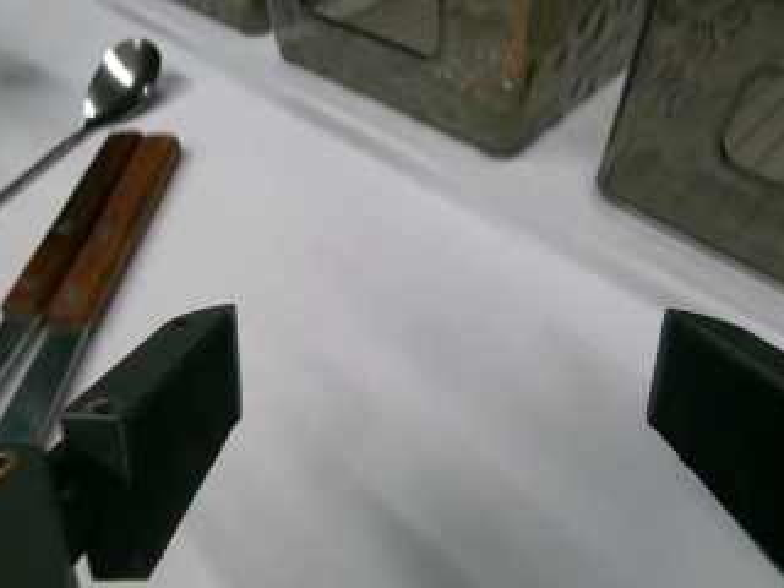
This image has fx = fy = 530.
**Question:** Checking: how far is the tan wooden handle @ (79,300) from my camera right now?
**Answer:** Approximately 17.0 cm.

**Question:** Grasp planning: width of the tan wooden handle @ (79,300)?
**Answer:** Approximately 1.6 cm.

